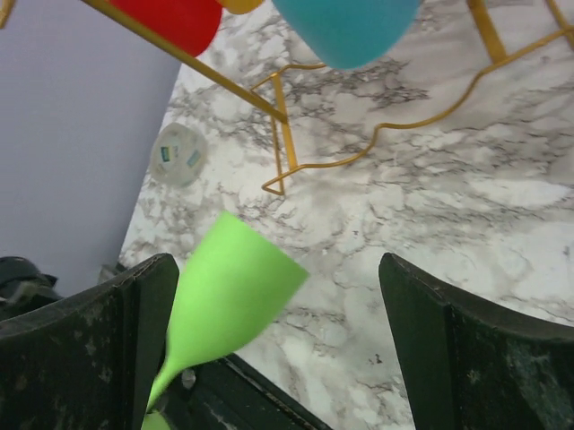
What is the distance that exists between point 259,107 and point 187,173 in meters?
0.25

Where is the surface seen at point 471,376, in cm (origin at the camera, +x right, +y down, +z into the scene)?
(3.8, 3.4, 7.4)

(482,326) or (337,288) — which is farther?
(337,288)

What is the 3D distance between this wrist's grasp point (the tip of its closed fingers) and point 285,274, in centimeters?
8.5

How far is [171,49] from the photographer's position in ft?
1.01

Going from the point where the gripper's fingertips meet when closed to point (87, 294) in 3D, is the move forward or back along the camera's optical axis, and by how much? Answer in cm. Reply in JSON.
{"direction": "back", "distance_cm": 5.2}

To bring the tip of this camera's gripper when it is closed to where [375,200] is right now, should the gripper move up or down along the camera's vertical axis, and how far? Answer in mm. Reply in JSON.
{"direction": "up", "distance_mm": 39}

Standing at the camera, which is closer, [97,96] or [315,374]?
[315,374]

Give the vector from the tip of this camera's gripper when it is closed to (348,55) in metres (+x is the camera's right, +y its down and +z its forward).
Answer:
(0.044, -0.124, 0.078)

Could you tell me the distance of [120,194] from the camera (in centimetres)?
75.6

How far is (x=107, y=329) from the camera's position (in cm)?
9.3

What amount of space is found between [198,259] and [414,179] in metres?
0.25

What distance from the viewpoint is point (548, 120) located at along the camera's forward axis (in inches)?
12.18

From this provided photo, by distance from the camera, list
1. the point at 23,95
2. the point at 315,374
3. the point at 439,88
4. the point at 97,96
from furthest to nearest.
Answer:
the point at 97,96 > the point at 23,95 > the point at 315,374 > the point at 439,88

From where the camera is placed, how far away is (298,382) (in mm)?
416

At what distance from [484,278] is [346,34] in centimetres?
24.3

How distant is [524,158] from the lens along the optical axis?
0.32m

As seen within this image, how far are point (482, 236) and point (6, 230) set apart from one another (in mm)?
753

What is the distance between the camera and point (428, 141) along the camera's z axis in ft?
1.23

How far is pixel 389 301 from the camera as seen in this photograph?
0.14 m

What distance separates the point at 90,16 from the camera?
63.9 centimetres

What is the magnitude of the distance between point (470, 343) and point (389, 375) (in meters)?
0.31

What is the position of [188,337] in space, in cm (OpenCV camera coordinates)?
(-6.8, 8.0, 23.5)

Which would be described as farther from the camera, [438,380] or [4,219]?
[4,219]

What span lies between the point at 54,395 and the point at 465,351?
0.290 ft

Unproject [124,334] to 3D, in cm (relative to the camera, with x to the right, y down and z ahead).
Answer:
(-4.8, 3.4, 10.2)

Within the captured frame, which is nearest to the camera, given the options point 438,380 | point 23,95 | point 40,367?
point 40,367
